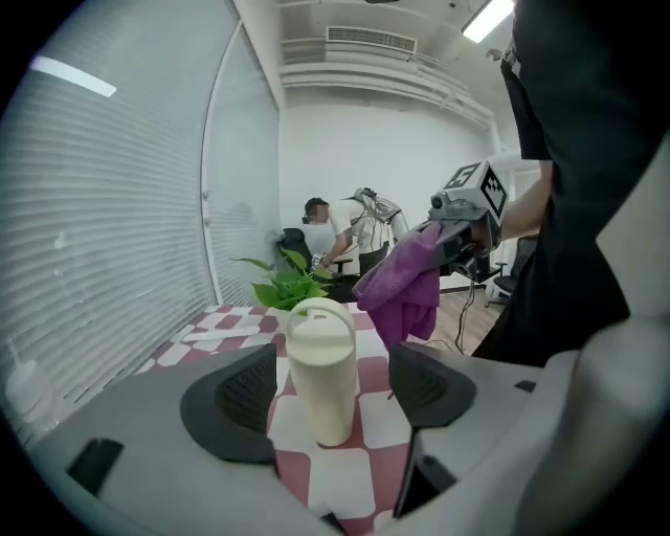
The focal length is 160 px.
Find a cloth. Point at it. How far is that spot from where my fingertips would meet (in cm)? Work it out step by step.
Where the fingertips would meet: at (346, 339), depth: about 11.0 cm
Cloth: at (403, 285), depth: about 15.2 cm
Ahead = object depth - fingertip depth = 15.2 - 11.0 = 4.2 cm
Right of the fingertips: about 6.0 cm
Down from the fingertips: about -3.5 cm
Total distance = sqrt(ahead^2 + right^2 + down^2) = sqrt(4.2^2 + 6.0^2 + (-3.5)^2) = 8.1 cm
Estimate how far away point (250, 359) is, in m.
0.06
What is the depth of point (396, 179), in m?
1.59
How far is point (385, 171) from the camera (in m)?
1.57
